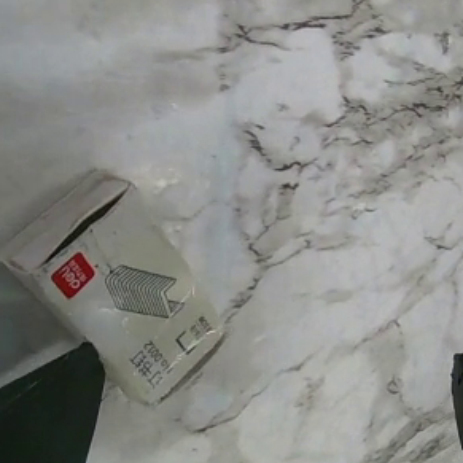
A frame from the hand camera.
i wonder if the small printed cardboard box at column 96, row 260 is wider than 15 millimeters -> yep
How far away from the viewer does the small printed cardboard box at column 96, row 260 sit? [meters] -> 0.142 meters
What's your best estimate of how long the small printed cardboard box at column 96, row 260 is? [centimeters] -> 5.5 centimeters
